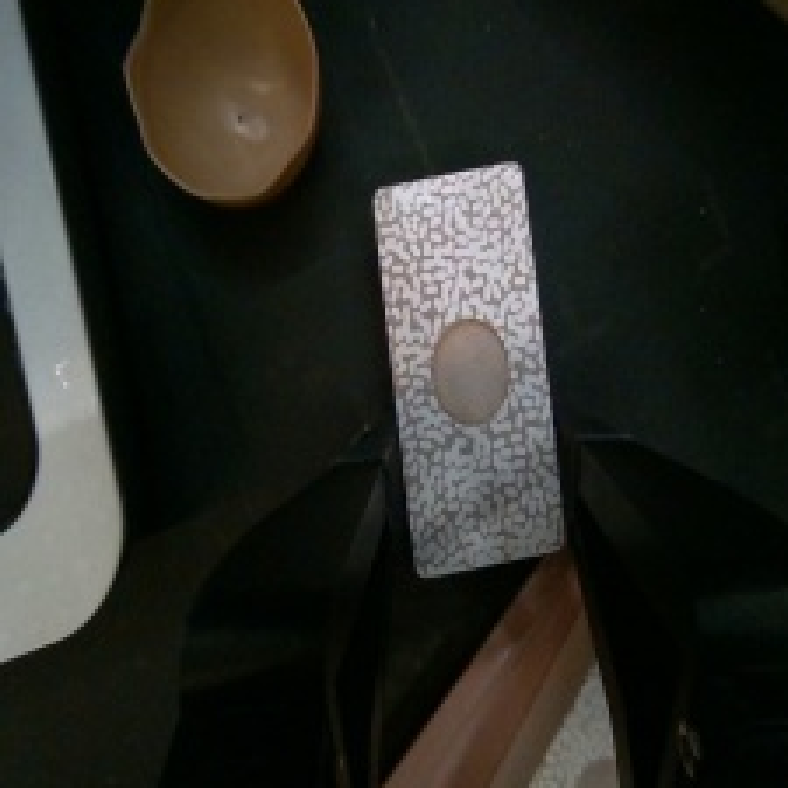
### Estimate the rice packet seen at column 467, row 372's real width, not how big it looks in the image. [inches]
1.3 in

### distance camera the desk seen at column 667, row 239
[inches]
6.1 in

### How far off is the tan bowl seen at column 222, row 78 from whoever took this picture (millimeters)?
138 mm

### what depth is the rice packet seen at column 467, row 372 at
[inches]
4.8 in

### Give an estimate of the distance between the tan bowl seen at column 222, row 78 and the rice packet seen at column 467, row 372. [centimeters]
8.4 cm

